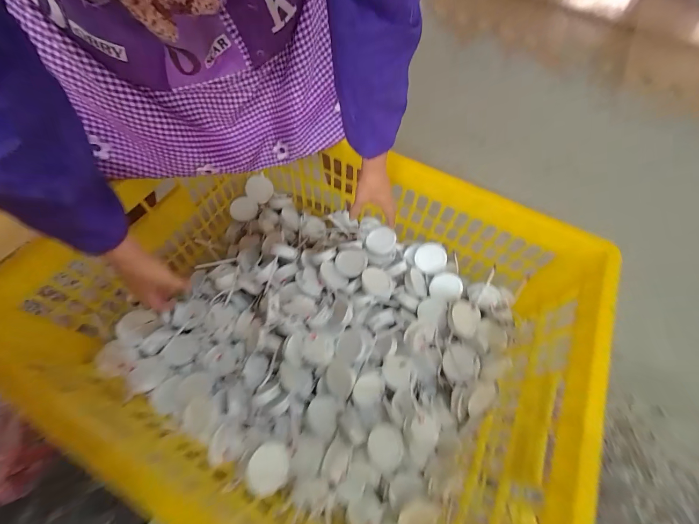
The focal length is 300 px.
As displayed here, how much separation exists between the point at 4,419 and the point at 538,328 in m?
1.060

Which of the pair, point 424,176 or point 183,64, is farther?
point 424,176

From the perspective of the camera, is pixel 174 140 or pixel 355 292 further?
pixel 355 292

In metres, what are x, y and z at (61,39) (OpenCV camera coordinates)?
(-0.345, -0.266, 0.364)

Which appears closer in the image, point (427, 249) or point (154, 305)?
point (154, 305)

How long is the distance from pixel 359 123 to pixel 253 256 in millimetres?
492

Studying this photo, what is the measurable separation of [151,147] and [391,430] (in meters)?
0.673

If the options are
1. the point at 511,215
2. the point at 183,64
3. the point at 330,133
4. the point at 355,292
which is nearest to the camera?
the point at 183,64

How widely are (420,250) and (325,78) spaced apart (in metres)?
0.412

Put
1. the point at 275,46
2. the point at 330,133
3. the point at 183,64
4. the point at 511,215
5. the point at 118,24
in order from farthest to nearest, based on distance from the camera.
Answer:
the point at 330,133 > the point at 511,215 > the point at 275,46 > the point at 183,64 > the point at 118,24

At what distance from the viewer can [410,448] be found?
1.979 feet

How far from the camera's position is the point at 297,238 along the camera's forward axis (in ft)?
2.681

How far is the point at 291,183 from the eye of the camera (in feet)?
2.686

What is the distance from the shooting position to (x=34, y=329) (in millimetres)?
498

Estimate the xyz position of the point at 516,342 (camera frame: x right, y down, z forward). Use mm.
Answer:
(367, 177, 669)

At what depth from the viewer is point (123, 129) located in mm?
467

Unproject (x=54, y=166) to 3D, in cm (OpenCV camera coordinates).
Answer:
(-29.1, -9.4, 30.0)

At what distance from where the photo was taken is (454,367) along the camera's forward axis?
2.080ft

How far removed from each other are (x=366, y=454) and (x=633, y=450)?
2.279ft

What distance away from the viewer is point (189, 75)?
0.448 m

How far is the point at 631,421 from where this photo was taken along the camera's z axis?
31.08 inches

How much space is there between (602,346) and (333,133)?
1.841 feet

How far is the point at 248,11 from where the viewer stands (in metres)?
0.414
